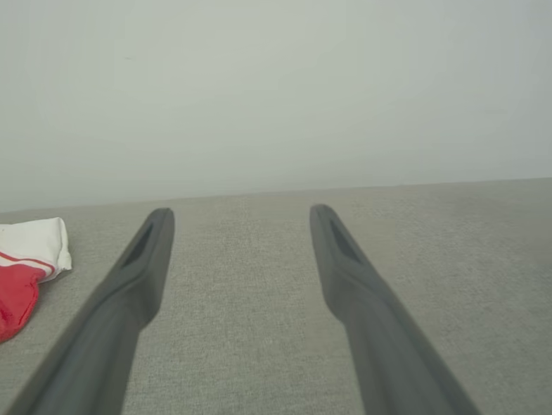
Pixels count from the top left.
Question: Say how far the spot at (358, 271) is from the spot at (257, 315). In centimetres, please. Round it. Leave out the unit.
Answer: 21

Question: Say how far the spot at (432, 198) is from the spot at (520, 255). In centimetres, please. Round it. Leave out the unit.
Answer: 14

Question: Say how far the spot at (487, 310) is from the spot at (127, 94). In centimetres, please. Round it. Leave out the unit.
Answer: 54

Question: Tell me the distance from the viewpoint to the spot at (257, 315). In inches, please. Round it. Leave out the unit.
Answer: 11

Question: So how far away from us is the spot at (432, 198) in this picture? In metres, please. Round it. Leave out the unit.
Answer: 0.47

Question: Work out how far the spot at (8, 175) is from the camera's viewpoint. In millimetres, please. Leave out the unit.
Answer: 551

